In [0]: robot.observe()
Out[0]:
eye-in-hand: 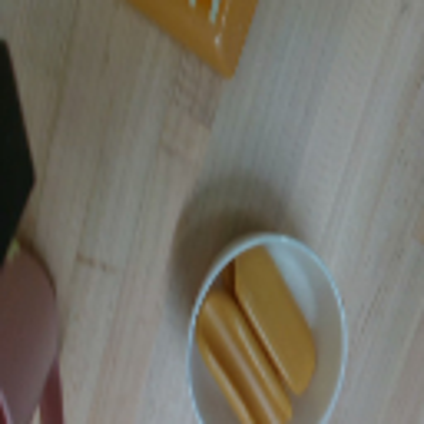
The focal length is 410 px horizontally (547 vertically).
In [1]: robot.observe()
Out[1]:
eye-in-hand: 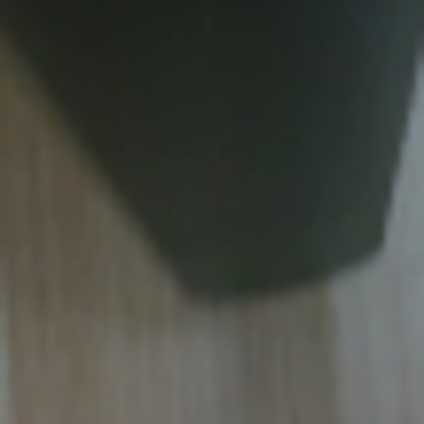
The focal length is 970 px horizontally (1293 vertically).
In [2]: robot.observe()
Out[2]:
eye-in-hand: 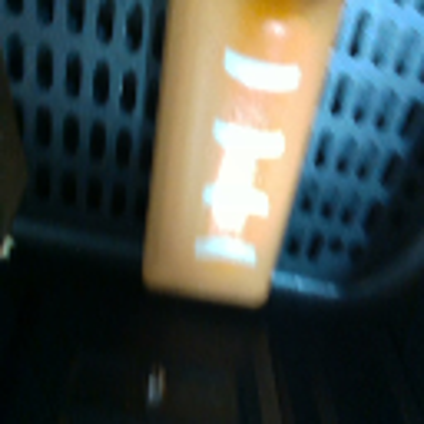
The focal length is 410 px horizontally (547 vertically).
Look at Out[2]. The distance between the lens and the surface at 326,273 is 21.1 cm.
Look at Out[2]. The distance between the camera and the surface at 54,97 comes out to 16.7 cm.
